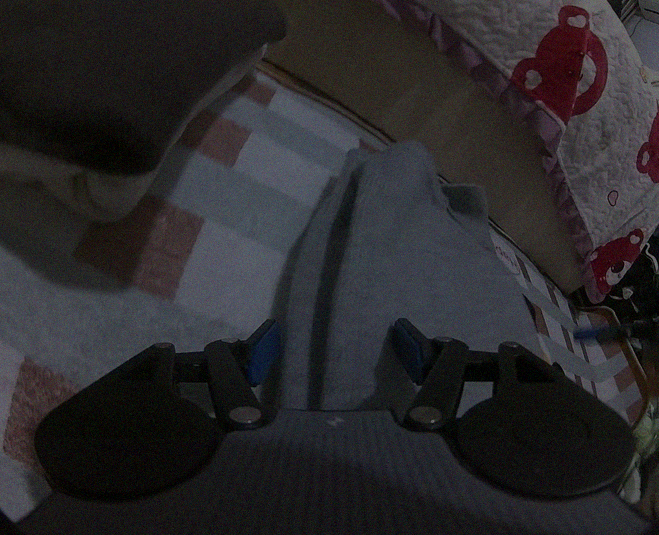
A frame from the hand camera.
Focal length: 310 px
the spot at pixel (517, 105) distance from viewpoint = 0.405m.
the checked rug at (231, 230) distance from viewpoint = 0.208m.
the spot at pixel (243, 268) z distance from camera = 0.197m.
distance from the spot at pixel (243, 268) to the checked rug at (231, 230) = 0.031m.
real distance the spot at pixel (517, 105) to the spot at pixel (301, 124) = 0.372m.
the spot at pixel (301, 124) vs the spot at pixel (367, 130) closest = The spot at pixel (301, 124).
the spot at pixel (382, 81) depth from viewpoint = 0.436m.
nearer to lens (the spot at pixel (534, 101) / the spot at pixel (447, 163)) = The spot at pixel (534, 101).
